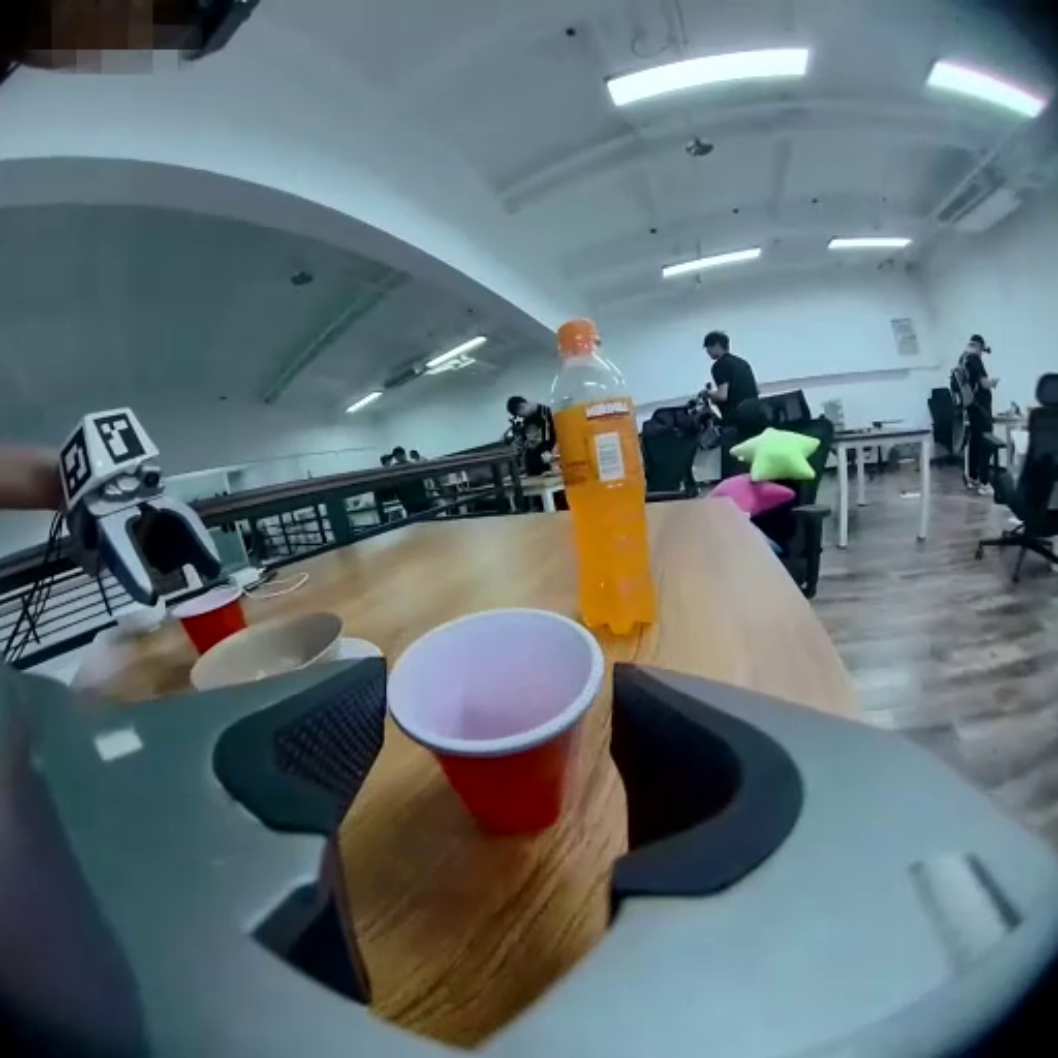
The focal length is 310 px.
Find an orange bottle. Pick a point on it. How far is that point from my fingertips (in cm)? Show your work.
Where the fingertips would meet: pixel (474, 665), depth: about 10.7 cm
Orange bottle: pixel (604, 509), depth: about 21.3 cm
Forward = object depth - fingertip depth = 21.3 - 10.7 = 10.6 cm
Right of the fingertips: about 8.5 cm
Down from the fingertips: about -5.9 cm
Straight-line distance = sqrt(forward^2 + right^2 + down^2) = sqrt(10.6^2 + 8.5^2 + (-5.9)^2) = 14.8 cm
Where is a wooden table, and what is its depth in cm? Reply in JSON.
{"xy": [744, 602], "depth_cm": 21.9}
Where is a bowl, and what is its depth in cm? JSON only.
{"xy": [269, 649], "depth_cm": 22.5}
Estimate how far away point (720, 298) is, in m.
3.658
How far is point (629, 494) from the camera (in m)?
0.210
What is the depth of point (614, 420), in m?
0.201
